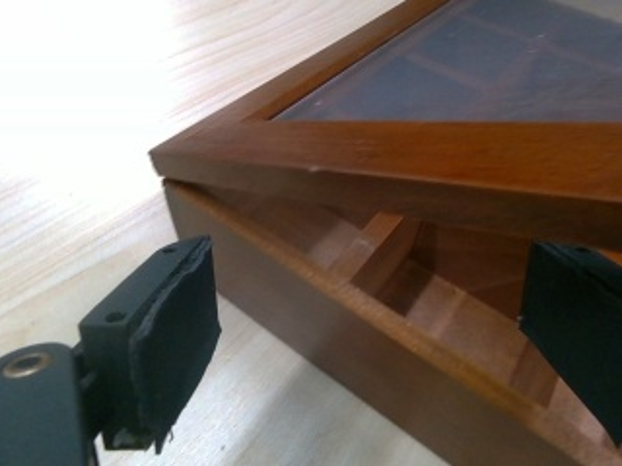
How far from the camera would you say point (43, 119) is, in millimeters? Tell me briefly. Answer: The depth of point (43, 119) is 235 millimeters.
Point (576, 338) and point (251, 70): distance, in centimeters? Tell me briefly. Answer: A straight line from point (576, 338) to point (251, 70) would be 25.9 centimeters long.
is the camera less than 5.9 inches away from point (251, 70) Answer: No
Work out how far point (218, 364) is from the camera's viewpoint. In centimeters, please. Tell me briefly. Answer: From the lens, point (218, 364) is about 15.4 centimeters away.
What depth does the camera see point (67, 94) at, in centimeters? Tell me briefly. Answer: From where the picture was taken, point (67, 94) is about 25.2 centimeters away.
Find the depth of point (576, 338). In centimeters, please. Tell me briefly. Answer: The estimated depth of point (576, 338) from the camera is 7.0 centimeters.
